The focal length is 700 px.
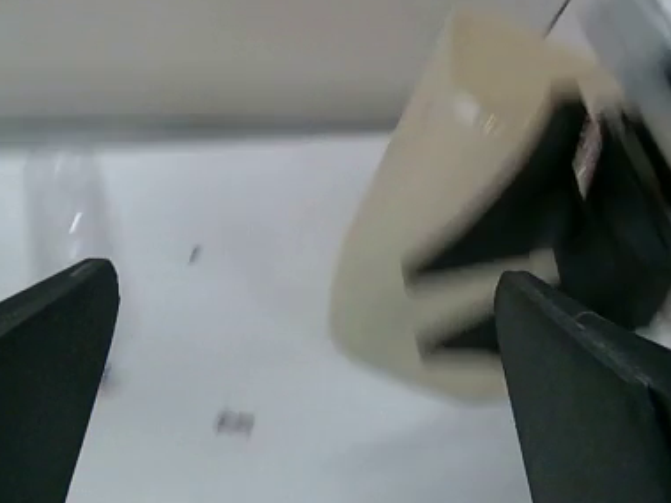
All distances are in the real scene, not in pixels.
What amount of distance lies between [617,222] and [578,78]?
38.3 cm

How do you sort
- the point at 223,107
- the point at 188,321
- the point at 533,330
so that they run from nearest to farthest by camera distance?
the point at 533,330, the point at 188,321, the point at 223,107

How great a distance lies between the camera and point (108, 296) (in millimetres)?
151

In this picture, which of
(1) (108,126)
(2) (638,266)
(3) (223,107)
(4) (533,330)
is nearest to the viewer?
(4) (533,330)

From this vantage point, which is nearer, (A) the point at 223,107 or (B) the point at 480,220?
(B) the point at 480,220

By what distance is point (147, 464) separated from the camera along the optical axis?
49.4 cm

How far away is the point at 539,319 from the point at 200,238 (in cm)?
56.1

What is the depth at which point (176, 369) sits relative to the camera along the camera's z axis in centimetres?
55.3

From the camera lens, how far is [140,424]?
1.678 ft

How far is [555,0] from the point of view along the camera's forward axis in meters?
0.889

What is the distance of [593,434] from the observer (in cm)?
9.6

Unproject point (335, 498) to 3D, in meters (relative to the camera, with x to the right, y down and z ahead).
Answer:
(0.000, 0.183, 0.531)

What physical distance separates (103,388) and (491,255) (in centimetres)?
32.5

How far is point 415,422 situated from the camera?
607 mm

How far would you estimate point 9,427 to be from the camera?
0.346ft

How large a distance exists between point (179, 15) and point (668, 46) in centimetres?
52.7

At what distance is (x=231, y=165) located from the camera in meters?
0.748

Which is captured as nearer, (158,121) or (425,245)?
(425,245)

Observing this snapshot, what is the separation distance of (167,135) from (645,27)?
590 millimetres

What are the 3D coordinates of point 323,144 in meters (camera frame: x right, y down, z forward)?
(-0.015, -0.131, 0.838)

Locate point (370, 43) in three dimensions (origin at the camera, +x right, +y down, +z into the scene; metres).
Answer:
(0.042, -0.244, 0.801)

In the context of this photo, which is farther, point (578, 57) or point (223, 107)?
point (223, 107)

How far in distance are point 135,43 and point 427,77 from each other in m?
0.308
